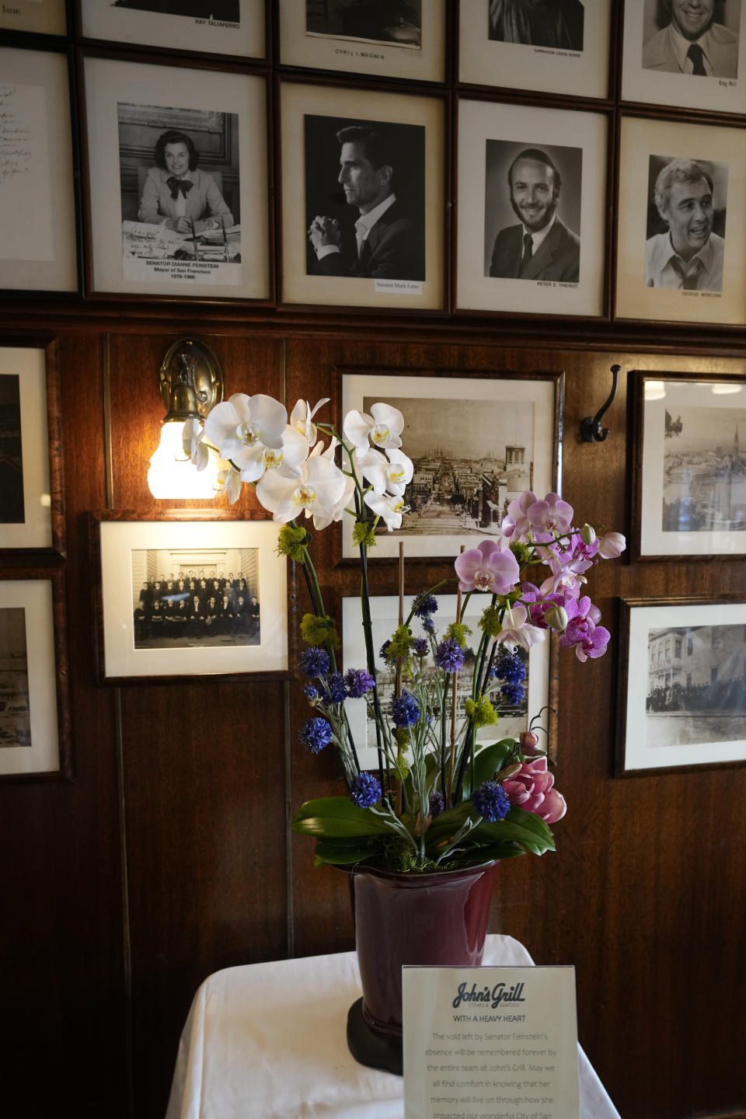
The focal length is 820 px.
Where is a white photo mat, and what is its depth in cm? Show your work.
Pixel: (109, 185)
Opposite edges: (147, 64), (207, 294)
Apparent size = sqrt((207 - 147)**2 + (294 - 64)**2) = 238 px
Physical size ~ 35.1 cm
Depth = focal length * physical size / apparent size = 820 * 35.1 / 238 = 120.9 cm
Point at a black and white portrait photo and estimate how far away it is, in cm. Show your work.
Pixel: (364, 198)
Opposite edges: (354, 120), (374, 279)
Apparent size = sqrt((374 - 354)**2 + (279 - 120)**2) = 160 px
Physical size ~ 24.8 cm
Depth = focal length * physical size / apparent size = 820 * 24.8 / 160 = 127.1 cm
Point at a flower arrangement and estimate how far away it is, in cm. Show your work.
Pixel: (419, 722)
Opposite edges: (318, 403), (499, 856)
Apparent size = sqrt((499 - 318)**2 + (856 - 403)**2) = 488 px
Physical size ~ 56.9 cm
Depth = focal length * physical size / apparent size = 820 * 56.9 / 488 = 95.6 cm
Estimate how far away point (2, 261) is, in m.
1.190
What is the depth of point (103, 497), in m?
1.263
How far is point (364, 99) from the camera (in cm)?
126.0
